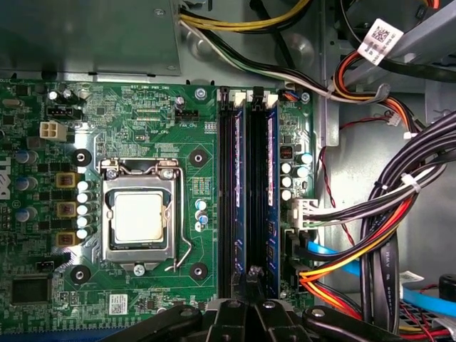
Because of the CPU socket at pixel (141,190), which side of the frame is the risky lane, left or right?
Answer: Left.
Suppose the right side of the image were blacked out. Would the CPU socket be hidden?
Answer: No.
